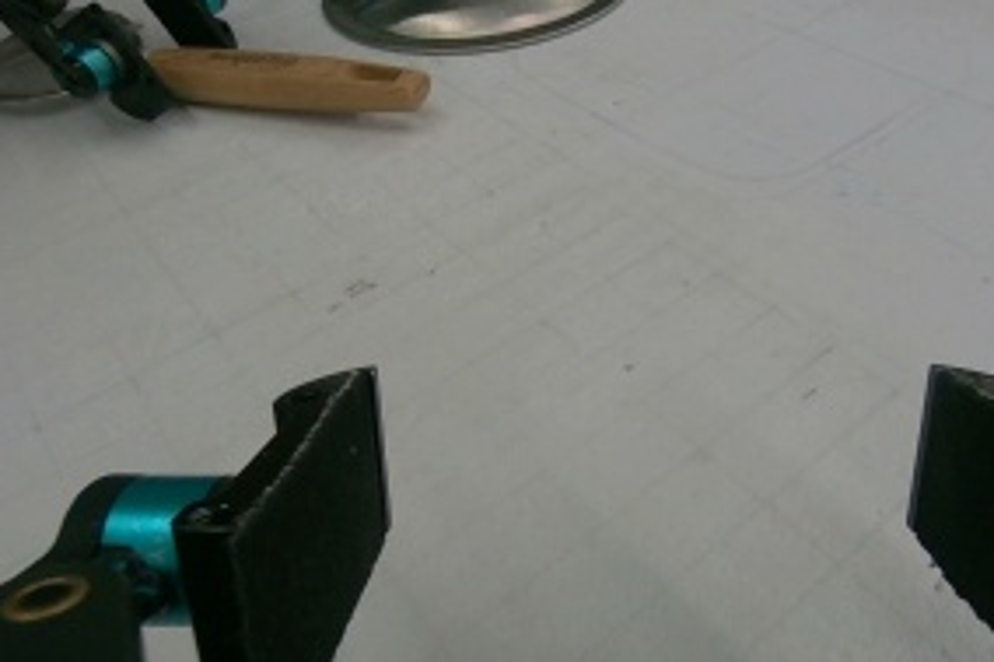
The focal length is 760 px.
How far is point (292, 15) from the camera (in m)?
0.35
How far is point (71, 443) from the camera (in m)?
0.19
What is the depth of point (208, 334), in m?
0.21
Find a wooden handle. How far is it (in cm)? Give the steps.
Location: (211, 78)
Edge pixels: (285, 110), (290, 54)
Size in the image = √((290 − 285)² + (110 − 54)²) = 56 px
True size ≈ 2.0 cm
Distance from the camera = focal length × true size / size in the image = 760 × 2.0 / 56 = 27.1 cm
